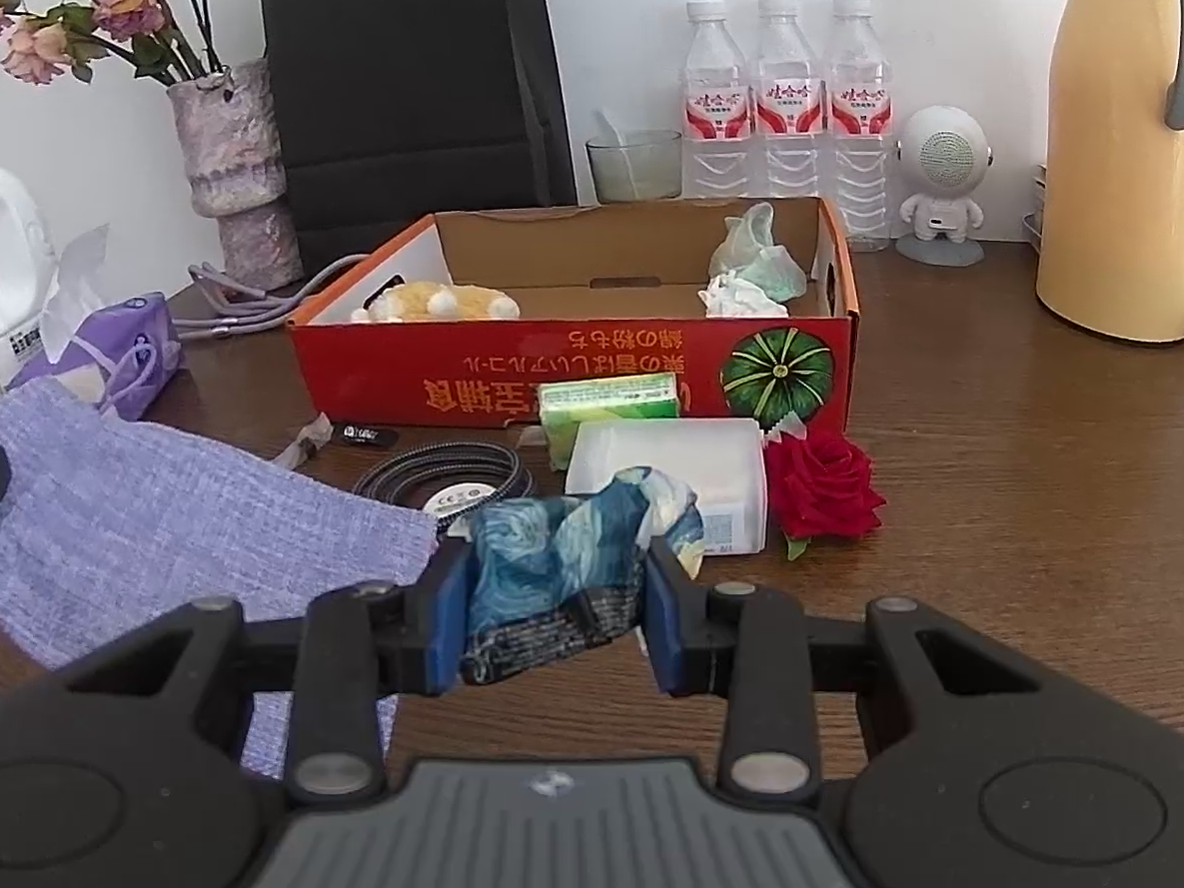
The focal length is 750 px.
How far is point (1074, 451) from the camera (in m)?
0.33
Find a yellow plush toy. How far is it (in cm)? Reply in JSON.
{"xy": [444, 297], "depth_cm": 43.0}
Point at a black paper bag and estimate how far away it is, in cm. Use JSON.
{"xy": [402, 80], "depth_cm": 59.4}
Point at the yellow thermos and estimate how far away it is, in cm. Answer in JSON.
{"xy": [1128, 138], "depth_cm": 36.0}
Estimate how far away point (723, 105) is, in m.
0.59
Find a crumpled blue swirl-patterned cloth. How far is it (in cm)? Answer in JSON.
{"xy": [556, 535], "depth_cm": 13.3}
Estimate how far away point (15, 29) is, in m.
0.52
